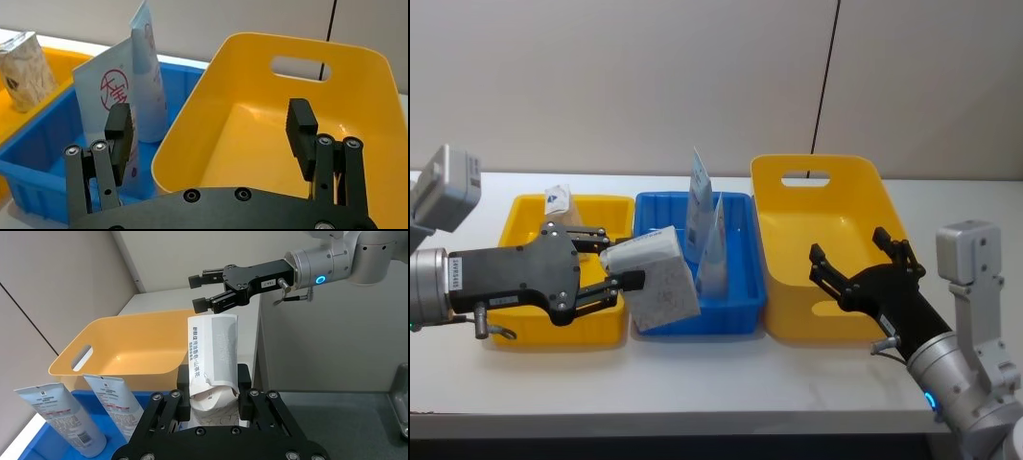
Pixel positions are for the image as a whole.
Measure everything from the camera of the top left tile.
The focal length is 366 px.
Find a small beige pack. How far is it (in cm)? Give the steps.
Pixel: (23, 72)
Edge pixels: (3, 81), (47, 61)
Span in pixels = sqrt((47 - 3)^2 + (81 - 61)^2) = 48 px
True span: about 6.2 cm
Distance from the camera = focal length * true span / span in pixels = 366 * 6.2 / 48 = 47.3 cm
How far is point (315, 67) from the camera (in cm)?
54.5
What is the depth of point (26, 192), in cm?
33.9
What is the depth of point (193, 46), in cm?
61.4
